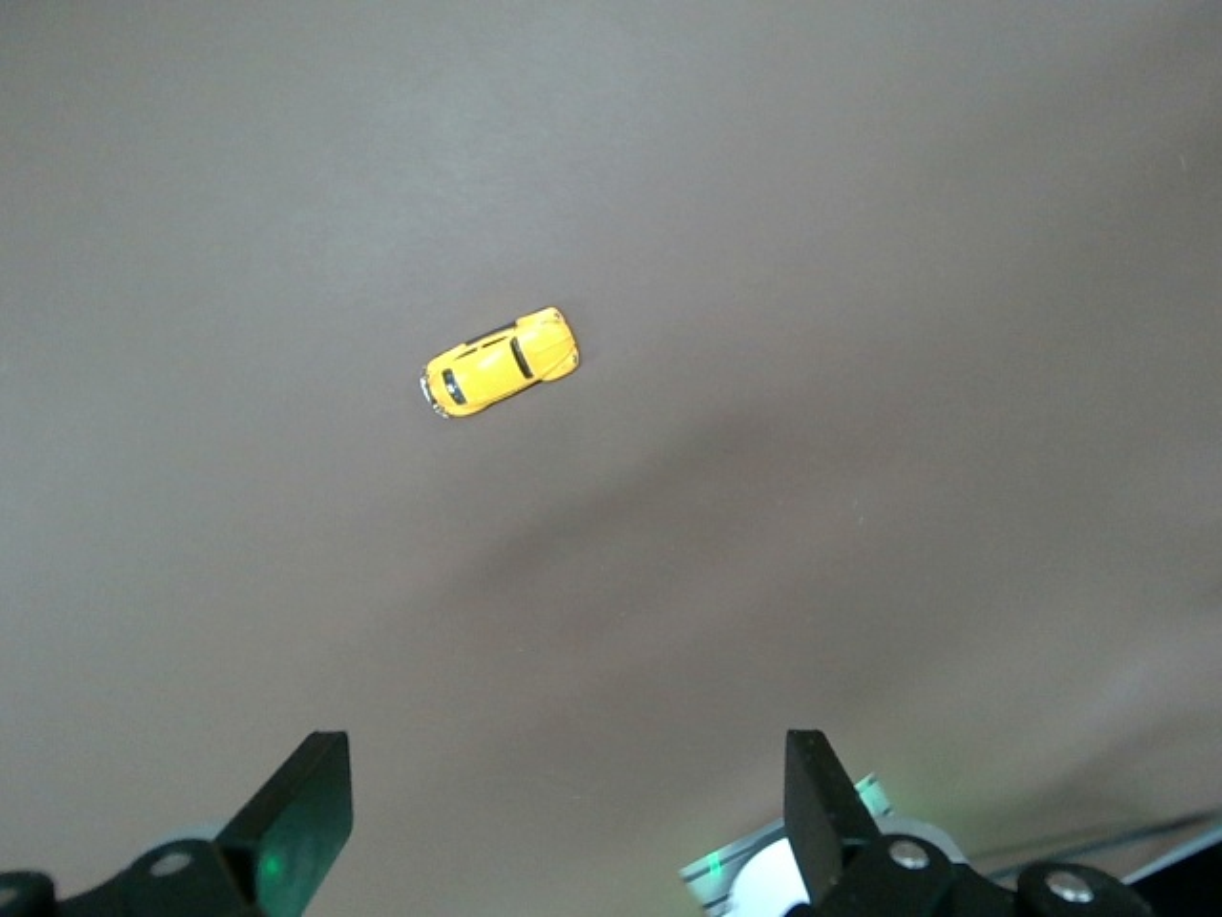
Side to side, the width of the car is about 4.6 centimeters.
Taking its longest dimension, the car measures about 11.0 centimeters.
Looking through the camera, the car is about 49.3 centimeters away.
